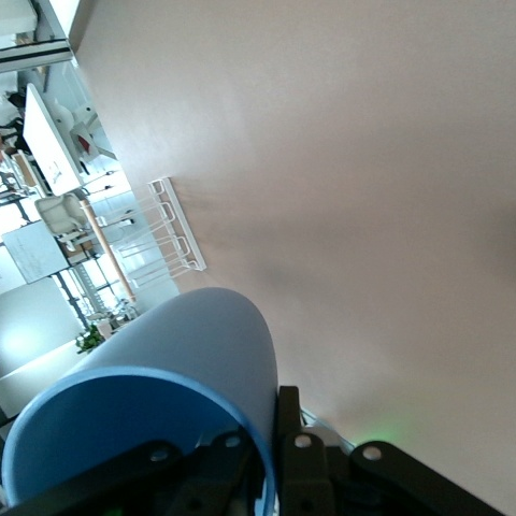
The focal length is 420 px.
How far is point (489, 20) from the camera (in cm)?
27.2
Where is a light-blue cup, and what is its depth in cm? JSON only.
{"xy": [187, 373], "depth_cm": 11.4}
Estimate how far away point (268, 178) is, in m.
0.59
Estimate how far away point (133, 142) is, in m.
1.00
